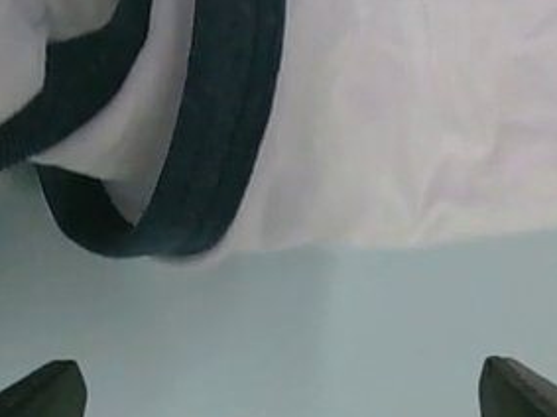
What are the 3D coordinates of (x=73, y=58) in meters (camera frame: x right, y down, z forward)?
(-0.042, -0.031, 0.162)

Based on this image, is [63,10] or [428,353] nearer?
[63,10]

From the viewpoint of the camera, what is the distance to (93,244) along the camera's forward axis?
17.8cm

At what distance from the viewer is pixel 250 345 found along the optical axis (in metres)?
0.20

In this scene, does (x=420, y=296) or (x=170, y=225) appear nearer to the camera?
(x=170, y=225)

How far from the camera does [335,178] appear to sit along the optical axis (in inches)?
7.99

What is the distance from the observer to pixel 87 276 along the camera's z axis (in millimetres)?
184

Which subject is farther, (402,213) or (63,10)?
(402,213)

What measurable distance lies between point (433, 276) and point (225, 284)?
63 millimetres

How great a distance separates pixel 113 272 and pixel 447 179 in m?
0.10

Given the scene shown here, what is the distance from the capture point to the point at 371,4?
0.652 feet

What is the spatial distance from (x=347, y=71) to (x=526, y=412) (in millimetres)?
106

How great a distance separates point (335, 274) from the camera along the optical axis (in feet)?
0.68

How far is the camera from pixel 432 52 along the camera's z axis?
20.7 centimetres

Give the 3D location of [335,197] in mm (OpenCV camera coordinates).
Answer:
(15, -3, 205)

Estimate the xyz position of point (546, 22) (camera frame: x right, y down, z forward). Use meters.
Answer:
(0.075, -0.052, 0.221)

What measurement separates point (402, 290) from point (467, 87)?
58 mm

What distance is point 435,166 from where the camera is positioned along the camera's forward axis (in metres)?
0.21

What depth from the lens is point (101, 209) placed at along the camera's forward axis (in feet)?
0.59

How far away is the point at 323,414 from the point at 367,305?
0.03 meters

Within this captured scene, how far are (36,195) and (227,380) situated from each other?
0.220 feet
